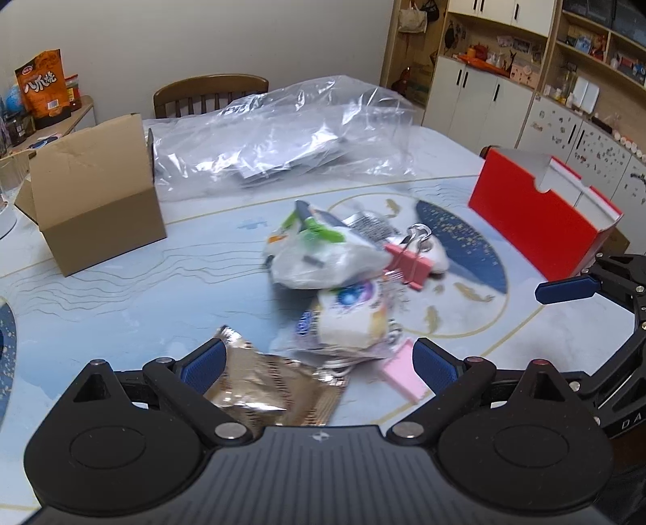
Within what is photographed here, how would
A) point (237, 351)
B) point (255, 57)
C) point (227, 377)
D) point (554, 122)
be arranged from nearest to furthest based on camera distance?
point (227, 377) < point (237, 351) < point (255, 57) < point (554, 122)

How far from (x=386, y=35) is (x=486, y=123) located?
4.194ft

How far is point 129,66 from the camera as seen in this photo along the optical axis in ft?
2.46

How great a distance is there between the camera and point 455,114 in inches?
84.25

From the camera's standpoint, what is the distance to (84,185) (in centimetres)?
22.5

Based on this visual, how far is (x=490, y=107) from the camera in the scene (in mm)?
1821

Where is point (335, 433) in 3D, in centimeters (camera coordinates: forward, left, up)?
(5.9, -0.3, -3.5)

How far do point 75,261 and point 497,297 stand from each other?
476 millimetres

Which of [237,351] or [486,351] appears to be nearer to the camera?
[237,351]

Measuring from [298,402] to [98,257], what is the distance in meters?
0.27

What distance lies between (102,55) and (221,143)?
3.014 feet

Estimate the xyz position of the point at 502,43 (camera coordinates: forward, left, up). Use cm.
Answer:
(169.1, -156.2, 195.0)

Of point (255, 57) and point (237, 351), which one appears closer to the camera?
point (237, 351)

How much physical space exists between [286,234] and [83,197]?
0.21 m

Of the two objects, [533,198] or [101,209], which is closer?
[101,209]

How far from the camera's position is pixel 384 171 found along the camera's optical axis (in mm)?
443

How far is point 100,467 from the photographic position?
1.50 inches

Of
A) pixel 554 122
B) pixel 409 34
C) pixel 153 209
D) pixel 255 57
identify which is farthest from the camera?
pixel 409 34

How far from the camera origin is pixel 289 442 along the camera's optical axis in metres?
0.06

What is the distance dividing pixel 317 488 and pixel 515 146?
2420mm

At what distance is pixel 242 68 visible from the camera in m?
0.98

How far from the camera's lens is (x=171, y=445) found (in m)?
0.05

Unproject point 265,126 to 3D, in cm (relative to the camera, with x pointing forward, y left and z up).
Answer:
(40.2, 8.0, 21.0)
